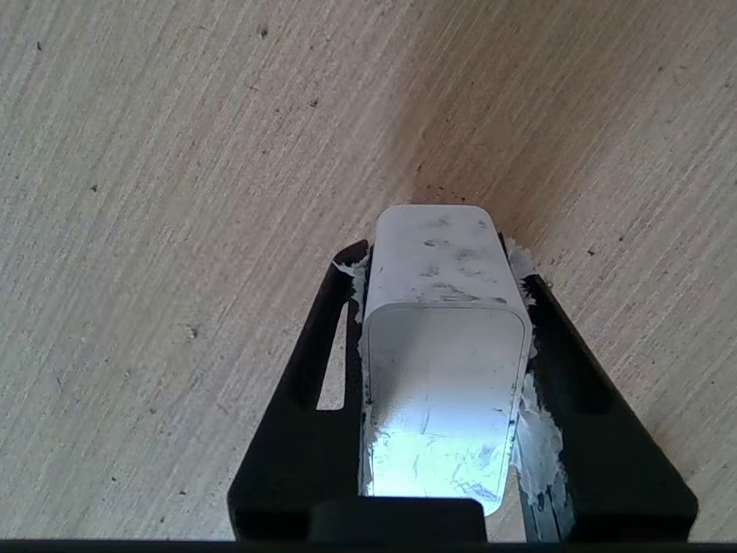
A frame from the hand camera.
Prompt: Which is farther out, pixel (37,141) or pixel (610,104)?
[1] pixel (37,141) [2] pixel (610,104)
Response: [1]

Prompt: How far away from the viewer does pixel (234,190) sit?
[1] 0.090 meters [2] 0.240 meters [3] 0.147 meters
Response: [3]

Prompt: Give me the depth of pixel (386,33).
[1] 0.133 meters [2] 0.394 meters [3] 0.677 meters [4] 0.229 meters
Response: [1]

Prompt: Which is more close to camera, pixel (270,51) or pixel (71,290)?
[1] pixel (270,51) [2] pixel (71,290)
Response: [1]

Prompt: what is distance of pixel (15,282) to the camera
[1] 0.076 meters [2] 0.344 meters [3] 0.162 meters
Response: [3]

Prompt: How far are pixel (610,104) and pixel (270,51) from each other?
[1] 0.199 meters [2] 0.043 meters [3] 0.093 meters
Response: [3]

